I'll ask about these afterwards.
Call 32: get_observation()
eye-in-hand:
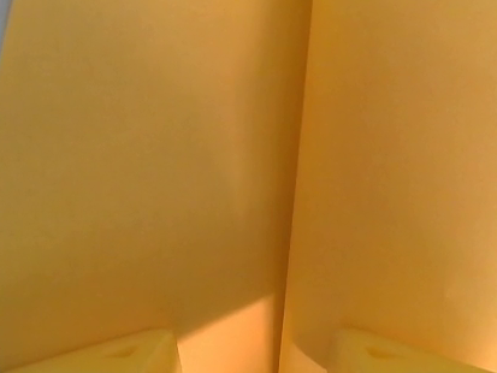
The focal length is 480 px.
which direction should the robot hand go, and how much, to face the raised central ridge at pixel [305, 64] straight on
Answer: right: 11 mm, up: 50 mm
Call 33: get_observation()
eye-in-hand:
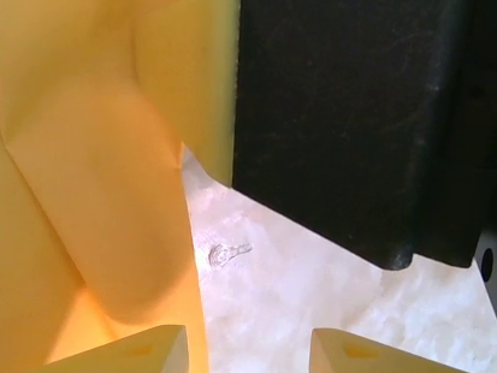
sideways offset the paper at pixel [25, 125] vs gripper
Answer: left: 46 mm
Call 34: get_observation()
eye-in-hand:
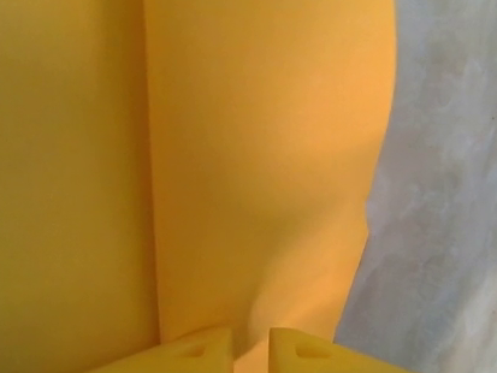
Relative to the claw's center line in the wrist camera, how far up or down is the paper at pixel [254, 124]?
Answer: up: 41 mm
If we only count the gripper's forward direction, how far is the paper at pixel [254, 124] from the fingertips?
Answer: about 18 mm
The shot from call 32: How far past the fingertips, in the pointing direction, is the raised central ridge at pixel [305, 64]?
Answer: about 30 mm
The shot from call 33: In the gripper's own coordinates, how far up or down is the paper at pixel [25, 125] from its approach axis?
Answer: up: 39 mm
